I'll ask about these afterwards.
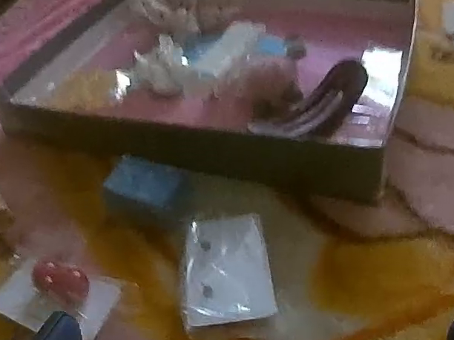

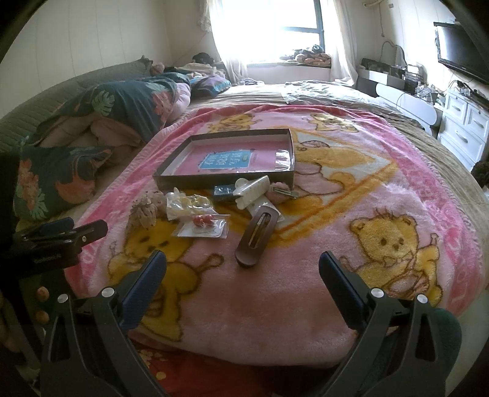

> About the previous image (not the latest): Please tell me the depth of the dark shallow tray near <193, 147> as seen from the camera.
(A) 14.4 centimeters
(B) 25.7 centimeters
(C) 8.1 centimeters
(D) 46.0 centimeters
B
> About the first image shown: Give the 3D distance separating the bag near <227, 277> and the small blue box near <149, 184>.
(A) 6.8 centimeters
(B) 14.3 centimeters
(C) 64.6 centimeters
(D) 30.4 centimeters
A
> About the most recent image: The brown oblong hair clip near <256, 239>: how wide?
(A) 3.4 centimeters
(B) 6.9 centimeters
A
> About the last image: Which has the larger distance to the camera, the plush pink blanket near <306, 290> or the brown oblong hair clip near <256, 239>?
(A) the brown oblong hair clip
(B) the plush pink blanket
A
